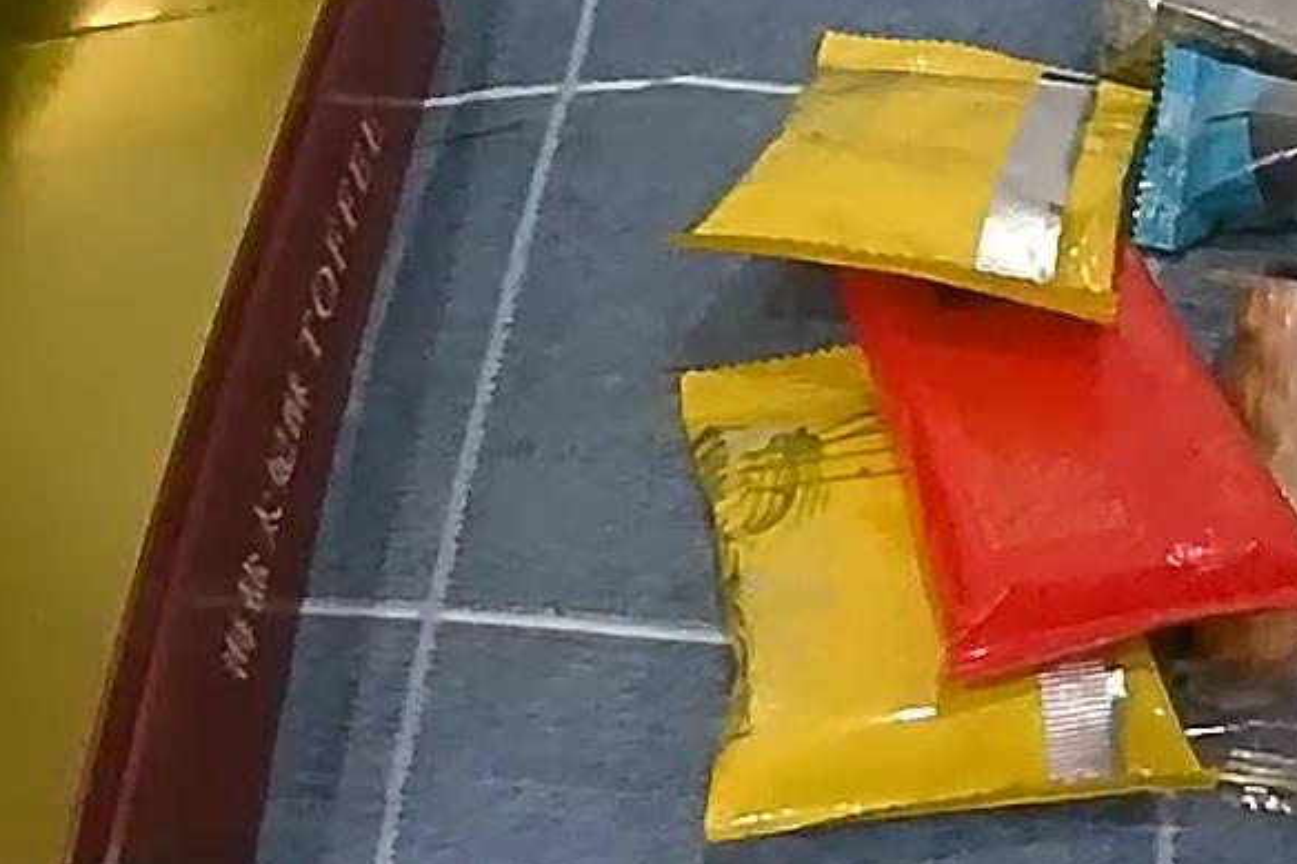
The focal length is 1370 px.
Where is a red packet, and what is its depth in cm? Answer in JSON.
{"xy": [1089, 487], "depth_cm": 20.1}
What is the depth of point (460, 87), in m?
0.29
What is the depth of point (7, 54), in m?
0.32
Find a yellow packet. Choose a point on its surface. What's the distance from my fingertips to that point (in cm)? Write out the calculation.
Where the fingertips would meet: at (749, 826), depth ≈ 13.1 cm
Yellow packet: at (953, 165), depth ≈ 22.9 cm
Ahead = object depth - fingertip depth = 22.9 - 13.1 = 9.8 cm
Right of the fingertips ≈ 3.5 cm
Down from the fingertips ≈ -8.7 cm
Straight-line distance = √(ahead² + right² + down²) = √(9.8² + 3.5² + (-8.7)²) = 13.6 cm
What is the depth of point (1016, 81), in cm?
27.2
